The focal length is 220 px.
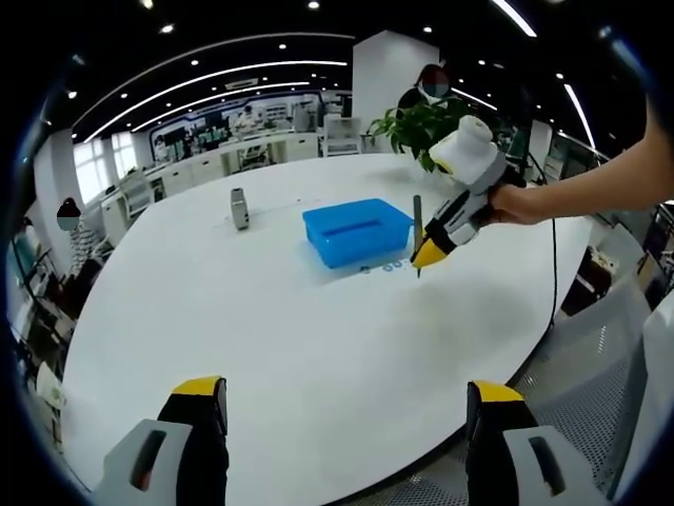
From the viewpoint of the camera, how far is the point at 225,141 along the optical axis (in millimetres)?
3837

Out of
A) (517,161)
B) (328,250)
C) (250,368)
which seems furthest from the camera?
(517,161)

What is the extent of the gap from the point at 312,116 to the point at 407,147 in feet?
9.294

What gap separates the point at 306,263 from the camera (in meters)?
0.353

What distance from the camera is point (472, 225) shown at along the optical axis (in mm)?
220

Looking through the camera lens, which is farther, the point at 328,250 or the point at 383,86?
the point at 383,86

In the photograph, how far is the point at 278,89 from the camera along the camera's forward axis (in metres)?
3.846

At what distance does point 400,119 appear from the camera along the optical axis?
1.888ft

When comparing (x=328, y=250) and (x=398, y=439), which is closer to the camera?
(x=398, y=439)

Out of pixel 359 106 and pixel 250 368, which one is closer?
pixel 250 368

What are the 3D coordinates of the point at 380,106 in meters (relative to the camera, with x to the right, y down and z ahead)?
(0.448, -2.349, 2.466)

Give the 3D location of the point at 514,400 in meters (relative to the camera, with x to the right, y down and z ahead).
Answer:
(0.076, 0.058, 0.068)

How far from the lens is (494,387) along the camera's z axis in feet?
0.274

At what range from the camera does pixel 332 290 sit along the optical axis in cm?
30.6

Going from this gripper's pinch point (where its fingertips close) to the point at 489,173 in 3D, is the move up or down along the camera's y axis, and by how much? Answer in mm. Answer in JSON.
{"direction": "up", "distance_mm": 164}

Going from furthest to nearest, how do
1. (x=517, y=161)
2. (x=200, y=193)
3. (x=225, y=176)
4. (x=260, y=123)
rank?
(x=260, y=123) > (x=225, y=176) > (x=517, y=161) > (x=200, y=193)

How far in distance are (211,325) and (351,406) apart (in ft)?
0.676

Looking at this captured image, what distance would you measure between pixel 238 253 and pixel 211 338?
18.7 cm

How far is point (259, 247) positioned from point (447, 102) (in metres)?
0.694

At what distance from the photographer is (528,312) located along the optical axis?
0.866 ft

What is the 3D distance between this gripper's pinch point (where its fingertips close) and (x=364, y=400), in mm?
99

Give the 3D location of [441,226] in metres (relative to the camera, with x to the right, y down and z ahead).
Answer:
(0.113, -0.058, 0.249)

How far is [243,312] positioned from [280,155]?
2790 mm

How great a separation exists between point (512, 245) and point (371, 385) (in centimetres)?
45.5

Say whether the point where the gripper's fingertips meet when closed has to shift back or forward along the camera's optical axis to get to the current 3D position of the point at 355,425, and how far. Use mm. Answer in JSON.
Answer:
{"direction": "forward", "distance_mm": 55}

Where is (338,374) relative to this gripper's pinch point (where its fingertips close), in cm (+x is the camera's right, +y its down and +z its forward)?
(-1.4, 4.5, 9.7)

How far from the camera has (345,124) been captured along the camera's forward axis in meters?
2.338
